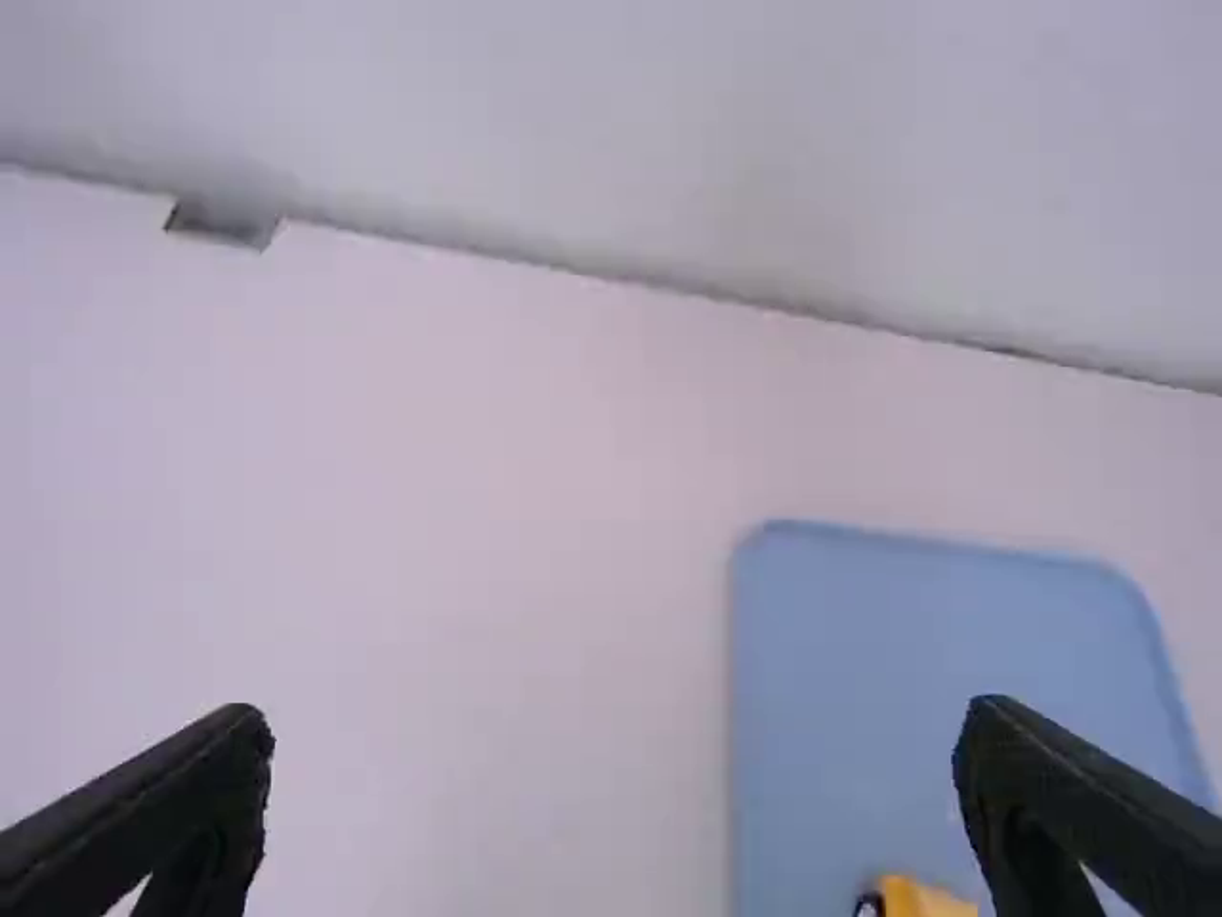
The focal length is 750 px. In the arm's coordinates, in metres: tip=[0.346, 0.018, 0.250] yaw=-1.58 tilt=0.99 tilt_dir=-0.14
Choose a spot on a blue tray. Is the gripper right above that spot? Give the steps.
Blue tray: at (879, 658)
Where the gripper would land: (506, 859)
Offset right in the picture ≈ 0.203 m
Offset up in the picture ≈ 0.102 m
Picture right, in the arm's axes = (cos(yaw), sin(yaw)) = (cos(-1.58), sin(-1.58)) = (-0.009, -1.000)
Picture up, in the arm's axes = (-sin(yaw), cos(yaw)) = (1.000, -0.009)
Move = offset right * picture right + offset up * picture up = 0.203 * (-0.009, -1.000) + 0.102 * (1.000, -0.009) = (0.100, -0.204) m
Goal = tip + move = (0.346, 0.018) + (0.100, -0.204) = (0.446, -0.186) m
Length of the move = sqrt(0.100^2 + (-0.204)^2) = 0.227 m
Lined up (within 0.02 m)? 0.227 >= 0.02, so no
